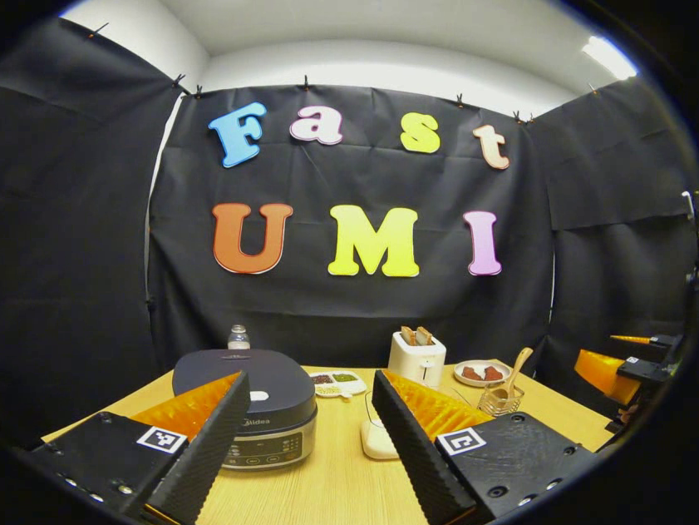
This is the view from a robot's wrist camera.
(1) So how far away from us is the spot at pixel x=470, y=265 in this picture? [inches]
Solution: About 37.3 in.
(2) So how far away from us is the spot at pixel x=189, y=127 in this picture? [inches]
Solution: About 34.3 in.
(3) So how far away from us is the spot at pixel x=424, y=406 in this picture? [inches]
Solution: About 4.1 in.
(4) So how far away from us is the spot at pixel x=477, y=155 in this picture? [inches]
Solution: About 39.5 in.
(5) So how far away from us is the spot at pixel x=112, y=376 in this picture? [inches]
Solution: About 22.2 in.
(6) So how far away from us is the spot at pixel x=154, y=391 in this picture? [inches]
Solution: About 17.4 in.
